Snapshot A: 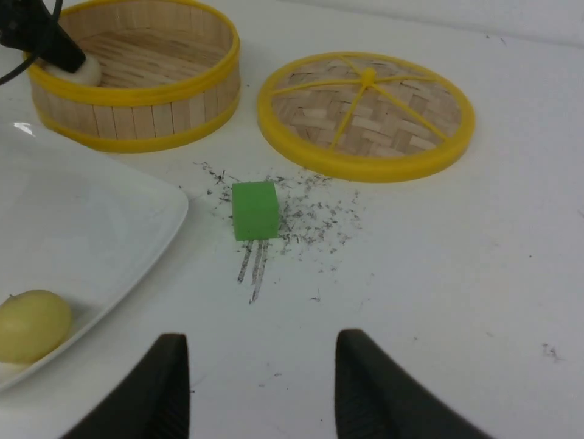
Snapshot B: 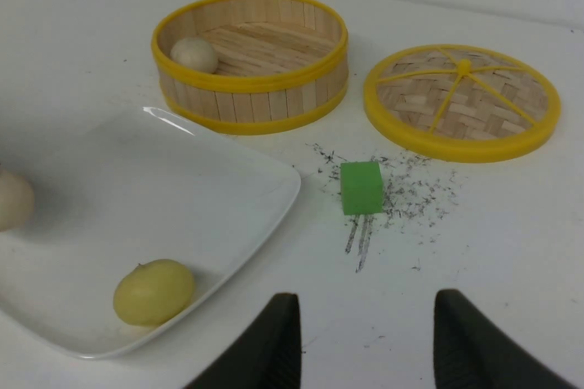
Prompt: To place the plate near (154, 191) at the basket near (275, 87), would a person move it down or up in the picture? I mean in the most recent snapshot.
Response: up

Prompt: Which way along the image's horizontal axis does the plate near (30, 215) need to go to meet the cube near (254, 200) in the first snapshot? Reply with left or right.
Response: right

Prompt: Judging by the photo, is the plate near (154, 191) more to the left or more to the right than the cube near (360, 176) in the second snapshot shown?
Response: left

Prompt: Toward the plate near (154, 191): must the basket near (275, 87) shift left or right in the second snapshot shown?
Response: left

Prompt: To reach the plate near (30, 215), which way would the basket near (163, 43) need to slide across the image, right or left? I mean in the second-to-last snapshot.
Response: left

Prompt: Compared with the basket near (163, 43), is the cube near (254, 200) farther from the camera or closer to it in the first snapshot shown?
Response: closer

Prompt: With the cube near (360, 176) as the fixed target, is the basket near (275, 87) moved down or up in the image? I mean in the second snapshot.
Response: down

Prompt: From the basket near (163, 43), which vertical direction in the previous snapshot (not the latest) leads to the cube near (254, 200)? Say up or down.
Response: down

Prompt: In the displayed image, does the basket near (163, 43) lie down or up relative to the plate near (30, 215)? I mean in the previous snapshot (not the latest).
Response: up

